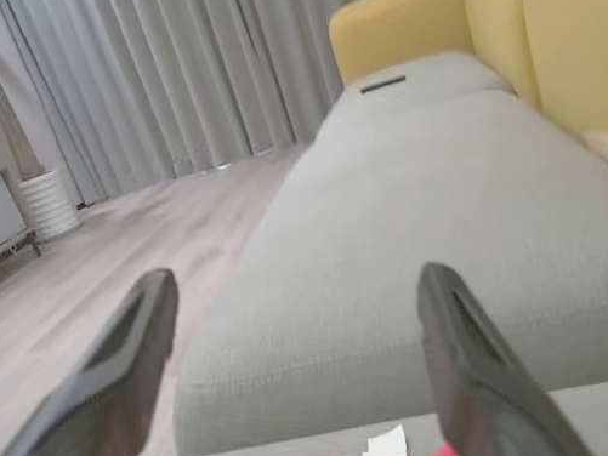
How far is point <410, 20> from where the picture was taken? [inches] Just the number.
104.7
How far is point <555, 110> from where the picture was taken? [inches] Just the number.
50.6
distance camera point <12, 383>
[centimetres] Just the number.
163.9
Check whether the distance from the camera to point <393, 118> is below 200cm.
yep
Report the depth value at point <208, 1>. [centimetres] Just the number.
363.1
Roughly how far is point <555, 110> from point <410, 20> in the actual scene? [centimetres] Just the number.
152.9
